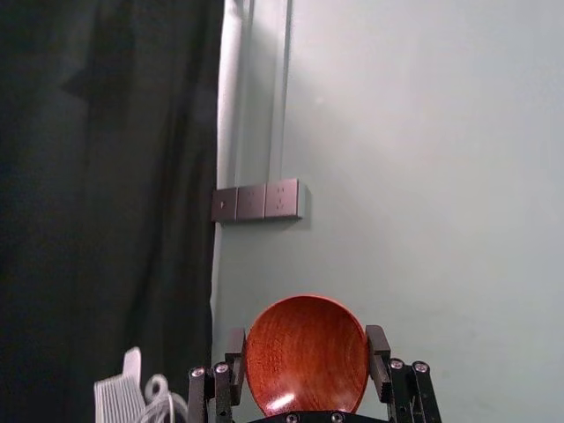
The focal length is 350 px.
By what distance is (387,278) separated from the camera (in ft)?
2.26

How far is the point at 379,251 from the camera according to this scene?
0.71 metres

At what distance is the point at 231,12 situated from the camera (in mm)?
1029

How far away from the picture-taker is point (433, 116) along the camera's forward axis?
69.9cm

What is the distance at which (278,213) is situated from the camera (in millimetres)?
800

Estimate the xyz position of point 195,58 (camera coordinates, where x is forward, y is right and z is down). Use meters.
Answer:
(0.939, -0.234, -0.418)

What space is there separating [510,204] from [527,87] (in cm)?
21.7

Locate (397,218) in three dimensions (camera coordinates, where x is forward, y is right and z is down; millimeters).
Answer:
(699, 235, 14)

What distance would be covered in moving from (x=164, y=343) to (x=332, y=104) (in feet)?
2.27

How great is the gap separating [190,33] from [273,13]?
0.24 m

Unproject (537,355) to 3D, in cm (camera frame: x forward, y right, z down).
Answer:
(54.8, 40.8, 22.9)

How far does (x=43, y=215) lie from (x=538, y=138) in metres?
0.94

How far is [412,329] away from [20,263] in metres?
0.75

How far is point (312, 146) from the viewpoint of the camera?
32.74 inches

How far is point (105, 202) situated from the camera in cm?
76.1

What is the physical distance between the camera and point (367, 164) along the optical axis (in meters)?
0.75

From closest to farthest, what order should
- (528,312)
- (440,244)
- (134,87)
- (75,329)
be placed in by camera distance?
(528,312), (440,244), (75,329), (134,87)

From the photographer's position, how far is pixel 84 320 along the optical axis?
721mm

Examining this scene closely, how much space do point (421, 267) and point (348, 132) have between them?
13.20 inches

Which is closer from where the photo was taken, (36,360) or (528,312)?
(528,312)

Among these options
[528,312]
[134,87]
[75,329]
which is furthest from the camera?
[134,87]

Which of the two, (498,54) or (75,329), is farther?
(75,329)

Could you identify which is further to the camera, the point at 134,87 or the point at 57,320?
the point at 134,87
